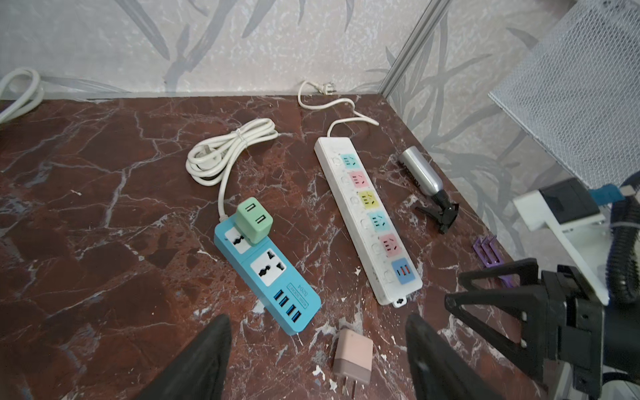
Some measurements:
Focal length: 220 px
Q1. If the image were wrongly displayed as its mirror image, which way would one look from the green plug located at (254, 221) to find the pink plug located at (353, 356), right or left?
A1. left

Q2. If the photo is rotated 90 degrees clockwise, which ends up farther left: the green plug located at (254, 221) or the pink plug located at (353, 356)?
A2. the pink plug

Q3. Between the green plug located at (254, 221) and the pink plug located at (353, 356), which has the larger pixel column number, counting from the image's left edge: the pink plug located at (353, 356) or the green plug located at (254, 221)?
A3. the pink plug

Q4. With y growing downward, would a filter keeping objects whose y is smaller than the y of the pink plug located at (353, 356) keep the blue power strip?
A4. yes

